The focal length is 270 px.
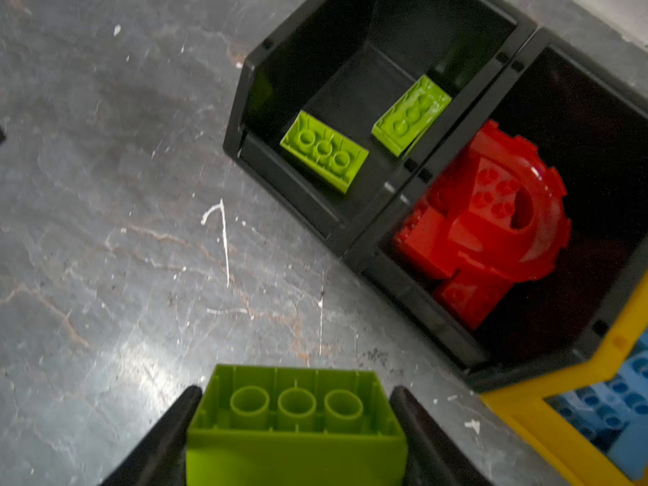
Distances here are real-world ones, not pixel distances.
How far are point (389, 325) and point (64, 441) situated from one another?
26.0 centimetres

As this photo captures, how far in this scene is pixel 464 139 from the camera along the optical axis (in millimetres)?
164

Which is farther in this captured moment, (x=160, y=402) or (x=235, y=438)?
(x=160, y=402)

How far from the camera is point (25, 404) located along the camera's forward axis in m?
0.186

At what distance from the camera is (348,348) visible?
21.5 cm

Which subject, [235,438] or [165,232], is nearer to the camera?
[235,438]

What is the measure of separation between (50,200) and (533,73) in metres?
0.384

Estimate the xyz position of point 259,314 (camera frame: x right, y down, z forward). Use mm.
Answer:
(-53, 54, 213)

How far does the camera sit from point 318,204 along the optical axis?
188 mm

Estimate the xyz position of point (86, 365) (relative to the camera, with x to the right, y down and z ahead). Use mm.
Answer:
(-186, 90, 195)

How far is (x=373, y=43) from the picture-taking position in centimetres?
25.8

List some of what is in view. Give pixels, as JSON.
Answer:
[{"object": "held green brick", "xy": [294, 420]}]

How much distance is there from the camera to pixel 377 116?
25.0 centimetres

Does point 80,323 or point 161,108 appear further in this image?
point 161,108

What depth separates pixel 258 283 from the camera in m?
0.217

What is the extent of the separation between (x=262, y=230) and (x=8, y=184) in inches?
9.14

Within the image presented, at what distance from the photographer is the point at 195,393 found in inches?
3.03

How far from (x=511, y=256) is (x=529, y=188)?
4.8 centimetres
